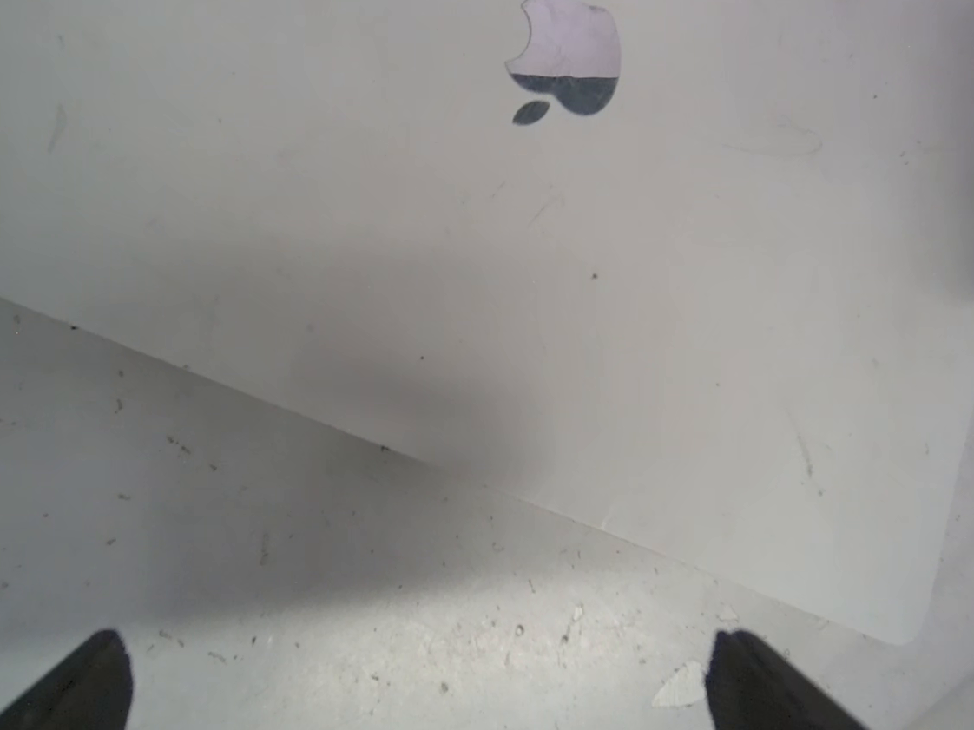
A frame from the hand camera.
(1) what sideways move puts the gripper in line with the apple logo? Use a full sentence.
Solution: Compared with the fingertips, the apple logo sits off to the side by 3.6 cm to the right.
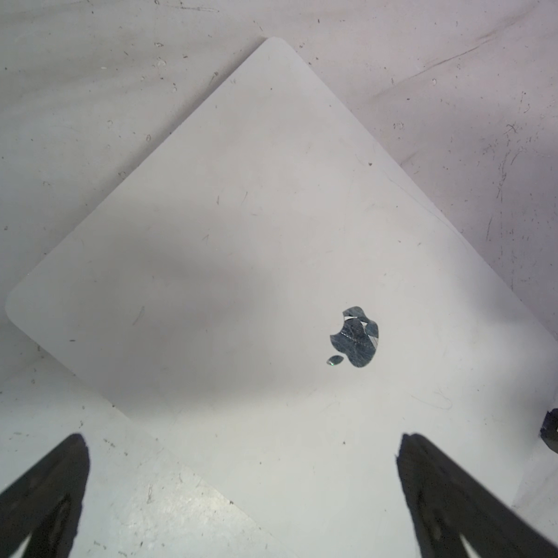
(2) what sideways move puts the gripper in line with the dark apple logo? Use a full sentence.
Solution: Compared with the fingertips, the dark apple logo sits off to the side by 6.2 cm to the right.
